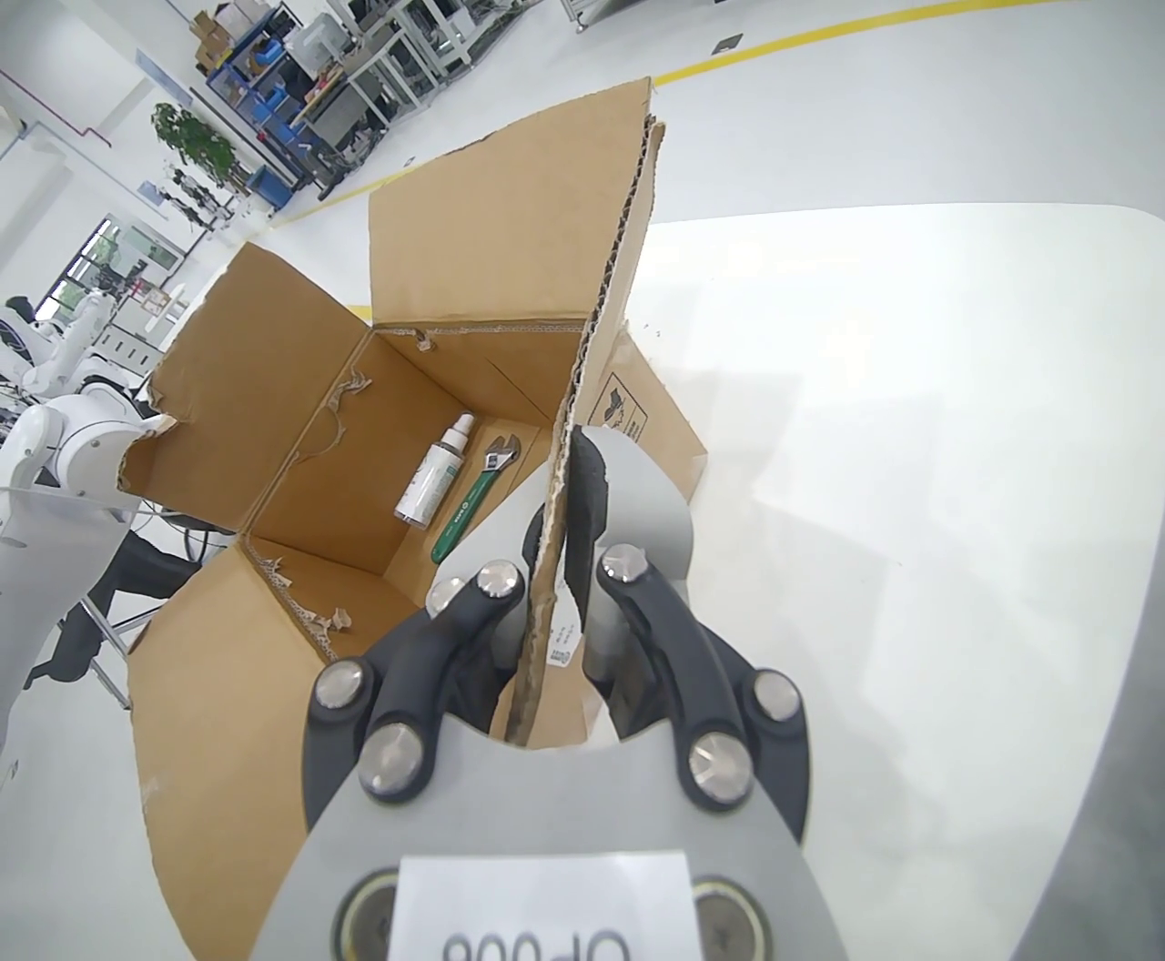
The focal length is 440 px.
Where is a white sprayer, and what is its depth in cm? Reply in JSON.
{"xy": [434, 474], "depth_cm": 42.8}
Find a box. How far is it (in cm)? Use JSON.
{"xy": [309, 490], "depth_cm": 37.6}
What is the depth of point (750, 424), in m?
0.341
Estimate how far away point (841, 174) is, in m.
1.173
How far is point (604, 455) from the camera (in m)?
0.106
